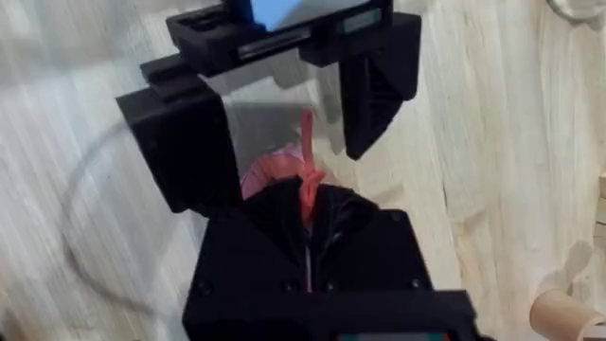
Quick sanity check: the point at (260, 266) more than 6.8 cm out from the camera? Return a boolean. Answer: True
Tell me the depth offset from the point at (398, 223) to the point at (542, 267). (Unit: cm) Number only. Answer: 25.4
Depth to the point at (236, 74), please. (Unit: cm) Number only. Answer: 28.8
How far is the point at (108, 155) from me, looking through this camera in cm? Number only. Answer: 27.3
